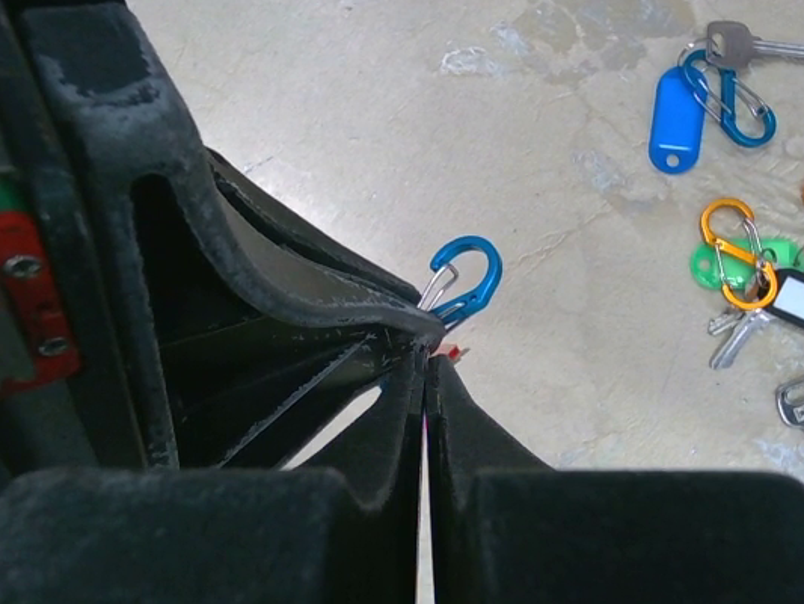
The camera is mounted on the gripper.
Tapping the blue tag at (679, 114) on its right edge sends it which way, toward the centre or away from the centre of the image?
toward the centre
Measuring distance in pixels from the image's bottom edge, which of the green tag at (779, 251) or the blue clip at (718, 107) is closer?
the green tag
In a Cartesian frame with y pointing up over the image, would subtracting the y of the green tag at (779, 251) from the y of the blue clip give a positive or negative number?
positive
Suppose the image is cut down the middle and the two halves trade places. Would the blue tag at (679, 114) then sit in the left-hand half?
yes
